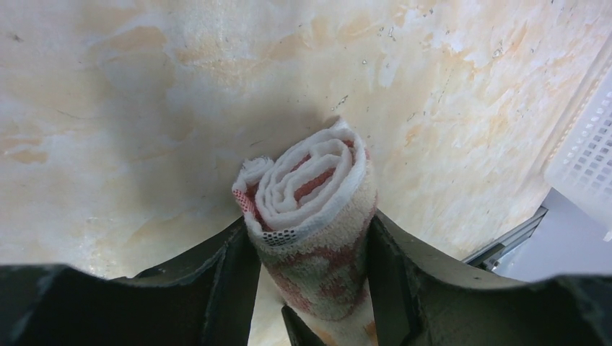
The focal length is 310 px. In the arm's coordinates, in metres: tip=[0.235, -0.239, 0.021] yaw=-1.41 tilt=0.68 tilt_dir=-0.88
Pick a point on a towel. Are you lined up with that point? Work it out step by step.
Towel: at (307, 194)
Where the gripper would land if lowered vertically: (311, 213)
Gap right in the picture: about -0.011 m
Gap up in the picture: about 0.023 m
Picture right, in the arm's axes = (cos(yaw), sin(yaw)) = (cos(-1.41), sin(-1.41)) = (0.160, -0.987)
Picture up, in the arm's axes = (-sin(yaw), cos(yaw)) = (0.987, 0.160)
Move = gap right * picture right + gap up * picture up = -0.011 * (0.160, -0.987) + 0.023 * (0.987, 0.160) = (0.021, 0.015) m
Goal = tip + move = (0.235, -0.239) + (0.021, 0.015) = (0.256, -0.224) m
Distance to move = sqrt(0.021^2 + 0.015^2) = 0.026 m
Lined up (within 0.02 m)? 0.026 >= 0.02, so no
